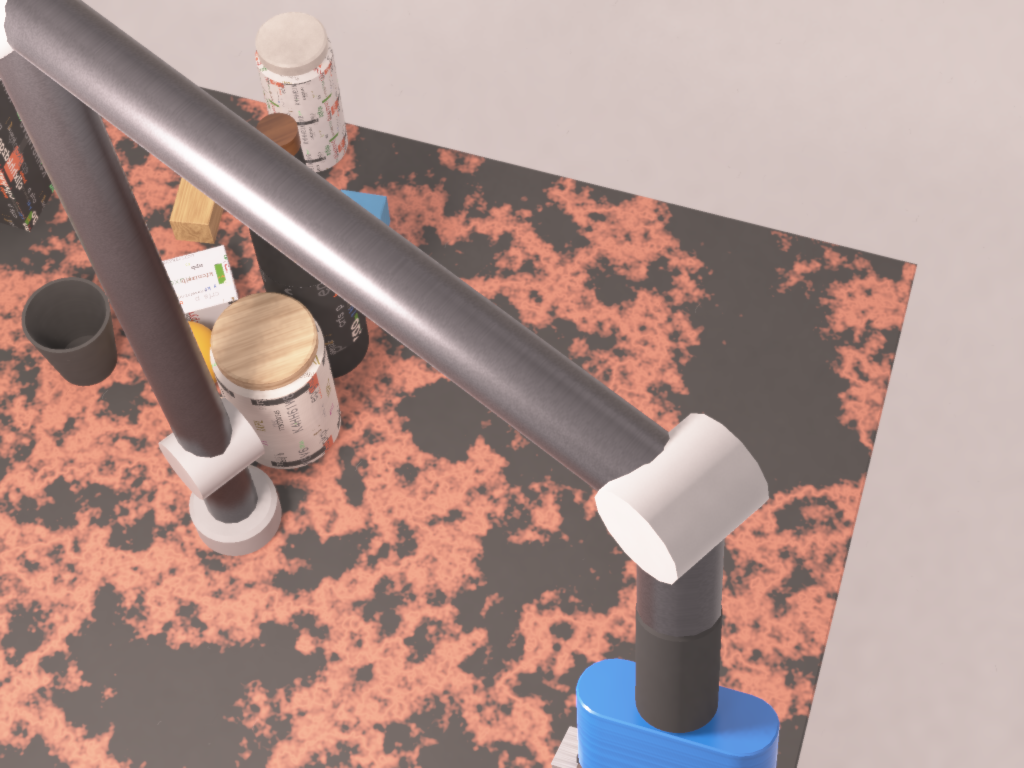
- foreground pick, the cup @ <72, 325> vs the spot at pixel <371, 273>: the spot at pixel <371, 273>
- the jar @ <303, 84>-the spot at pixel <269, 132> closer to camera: the spot at pixel <269, 132>
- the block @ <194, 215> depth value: 1.49 m
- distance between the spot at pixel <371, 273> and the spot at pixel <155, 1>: 2.00 m
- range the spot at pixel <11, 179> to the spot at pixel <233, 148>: 0.71 m
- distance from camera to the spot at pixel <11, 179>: 1.46 m
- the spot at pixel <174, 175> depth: 1.55 m
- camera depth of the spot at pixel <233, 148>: 0.82 m
